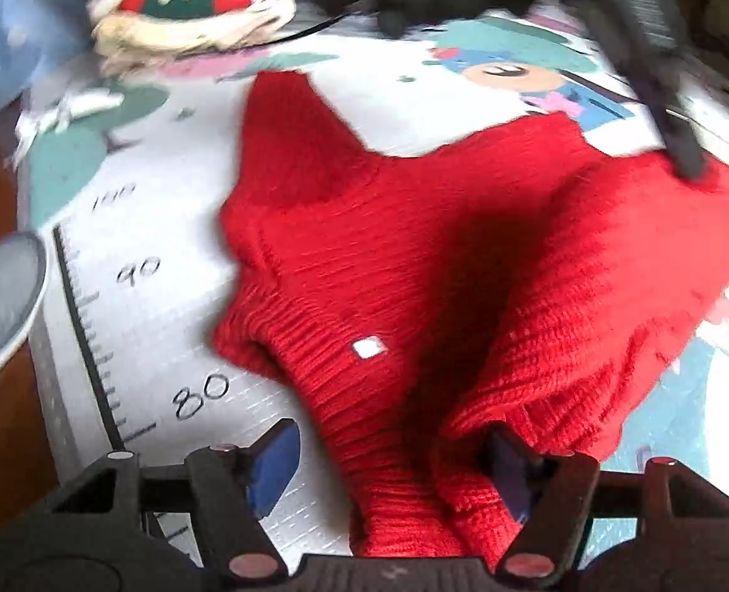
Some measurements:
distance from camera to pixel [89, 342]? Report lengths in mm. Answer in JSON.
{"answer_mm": 222}
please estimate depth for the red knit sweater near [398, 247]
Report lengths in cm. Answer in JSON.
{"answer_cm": 26.5}
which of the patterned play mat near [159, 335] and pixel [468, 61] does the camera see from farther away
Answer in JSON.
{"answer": "pixel [468, 61]"}
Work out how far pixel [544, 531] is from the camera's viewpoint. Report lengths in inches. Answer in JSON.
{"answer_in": 2.5}
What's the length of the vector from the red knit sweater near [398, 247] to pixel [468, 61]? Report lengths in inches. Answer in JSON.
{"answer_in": 16.6}
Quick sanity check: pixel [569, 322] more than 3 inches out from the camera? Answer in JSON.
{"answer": true}
